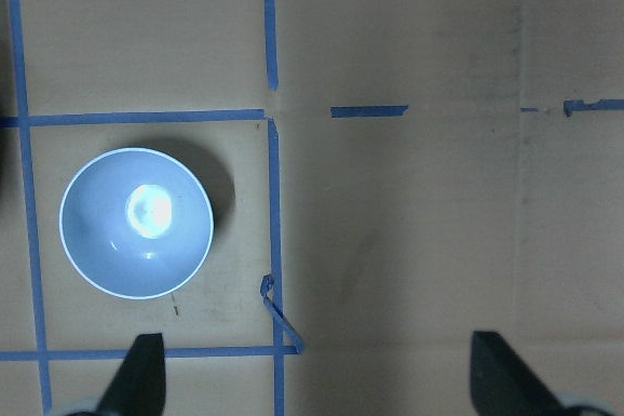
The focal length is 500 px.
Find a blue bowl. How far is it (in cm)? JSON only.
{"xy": [135, 210], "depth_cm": 48.4}
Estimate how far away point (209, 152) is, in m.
0.477
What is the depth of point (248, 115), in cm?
47.2
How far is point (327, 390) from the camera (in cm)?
50.6
